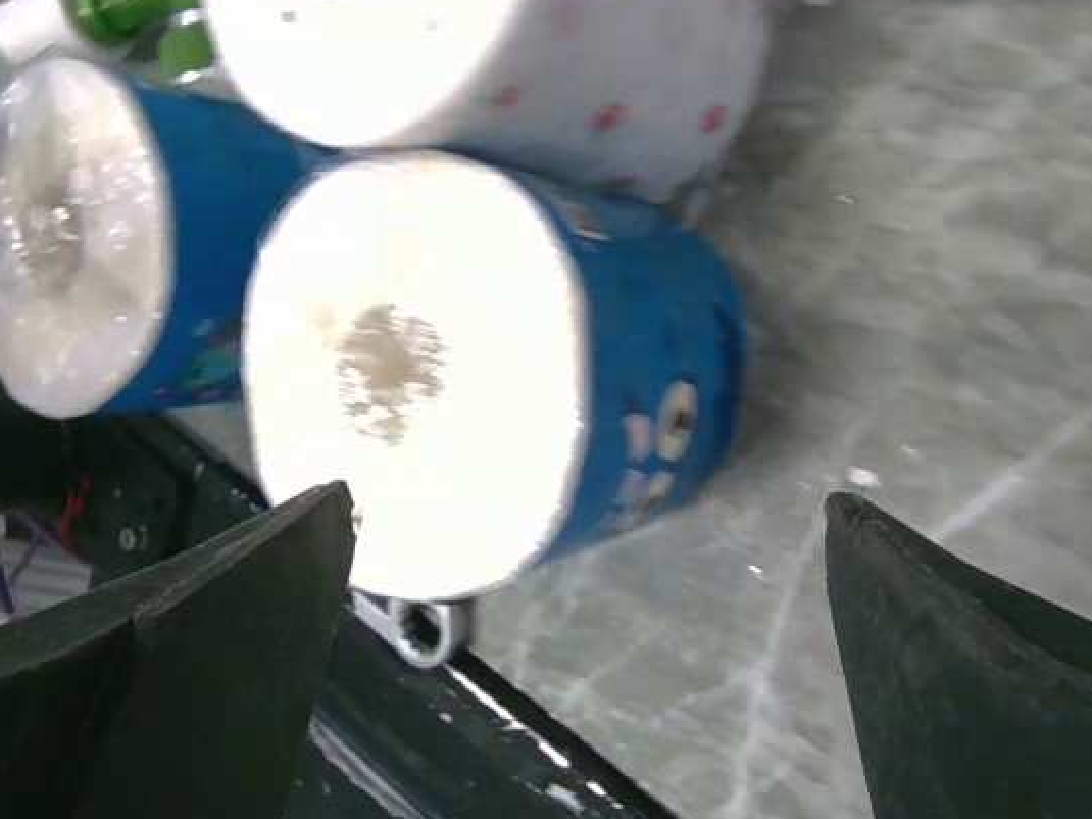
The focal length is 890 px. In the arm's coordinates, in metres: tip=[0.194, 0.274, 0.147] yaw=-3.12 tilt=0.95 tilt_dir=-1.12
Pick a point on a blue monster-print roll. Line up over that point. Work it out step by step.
Blue monster-print roll: at (133, 176)
Where the gripper would land: (826, 444)
Offset right in the picture ≈ -0.172 m
Offset up in the picture ≈ 0.079 m
Picture right, in the arm's axes = (cos(yaw), sin(yaw)) = (cos(-3.12), sin(-3.12)) = (-1.000, -0.022)
Picture up, in the arm's axes = (-sin(yaw), cos(yaw)) = (0.022, -1.000)
Move = offset right × picture right + offset up × picture up = -0.172 × (-1.000, -0.022) + 0.079 × (0.022, -1.000) = (0.174, -0.075) m
Goal = tip + move = (0.194, 0.274) + (0.174, -0.075) = (0.368, 0.199) m
Distance to move = √(0.174² + (-0.075)²) = 0.189 m
Lined up before the move (within 0.02 m)? 0.189 ≥ 0.02, so no
